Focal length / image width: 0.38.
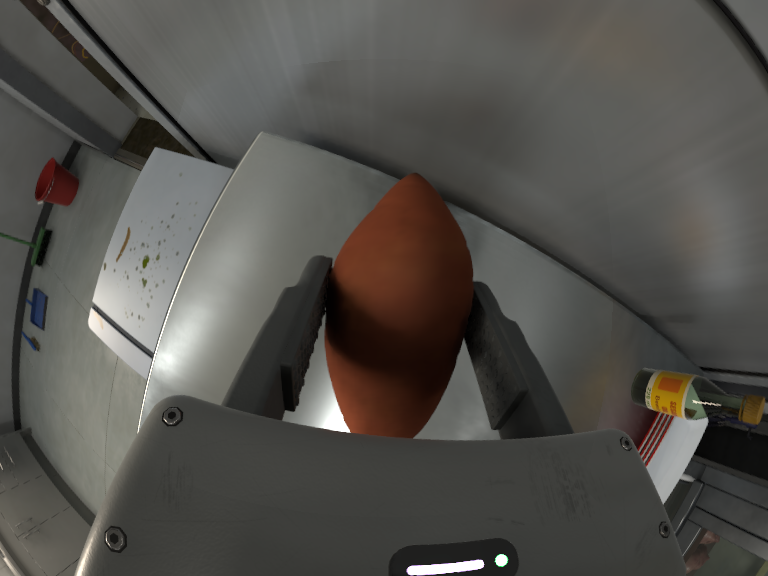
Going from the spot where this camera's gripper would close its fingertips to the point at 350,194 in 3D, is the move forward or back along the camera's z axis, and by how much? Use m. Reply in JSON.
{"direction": "forward", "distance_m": 0.130}

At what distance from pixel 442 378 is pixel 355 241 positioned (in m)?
0.065

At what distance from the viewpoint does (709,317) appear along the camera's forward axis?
198 mm

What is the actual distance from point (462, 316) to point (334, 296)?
51mm

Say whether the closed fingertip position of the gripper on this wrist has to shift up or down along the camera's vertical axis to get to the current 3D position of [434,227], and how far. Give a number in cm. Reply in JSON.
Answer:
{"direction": "up", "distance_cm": 2.1}

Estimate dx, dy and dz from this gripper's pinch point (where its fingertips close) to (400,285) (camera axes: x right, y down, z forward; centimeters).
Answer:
(-0.1, 0.2, -4.5)

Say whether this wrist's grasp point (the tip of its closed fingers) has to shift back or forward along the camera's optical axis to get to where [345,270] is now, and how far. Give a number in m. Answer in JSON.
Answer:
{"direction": "back", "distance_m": 0.034}

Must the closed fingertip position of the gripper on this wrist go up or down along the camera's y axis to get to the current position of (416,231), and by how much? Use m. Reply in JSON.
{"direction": "up", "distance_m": 0.018}

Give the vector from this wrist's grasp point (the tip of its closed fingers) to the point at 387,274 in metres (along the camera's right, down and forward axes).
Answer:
(-0.006, -0.002, -0.043)

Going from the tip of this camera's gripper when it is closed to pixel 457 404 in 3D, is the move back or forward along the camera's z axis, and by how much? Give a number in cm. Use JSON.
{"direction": "forward", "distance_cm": 11.5}

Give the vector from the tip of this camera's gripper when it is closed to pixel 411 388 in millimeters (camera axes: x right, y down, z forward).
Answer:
(3, 40, -43)

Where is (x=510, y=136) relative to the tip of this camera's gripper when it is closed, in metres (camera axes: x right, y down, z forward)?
(0.086, -0.108, 0.034)

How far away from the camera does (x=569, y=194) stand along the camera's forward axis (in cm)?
20.3

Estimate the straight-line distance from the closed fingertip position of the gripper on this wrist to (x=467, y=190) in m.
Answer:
0.189

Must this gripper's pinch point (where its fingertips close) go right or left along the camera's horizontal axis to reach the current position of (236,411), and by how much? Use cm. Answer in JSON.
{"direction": "left", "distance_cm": 3.4}

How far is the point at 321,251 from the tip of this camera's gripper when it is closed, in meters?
0.144

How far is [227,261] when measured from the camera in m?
0.265

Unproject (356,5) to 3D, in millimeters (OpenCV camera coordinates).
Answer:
(-16, -169, 116)

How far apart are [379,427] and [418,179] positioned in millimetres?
112

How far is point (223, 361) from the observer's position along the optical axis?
0.256 metres
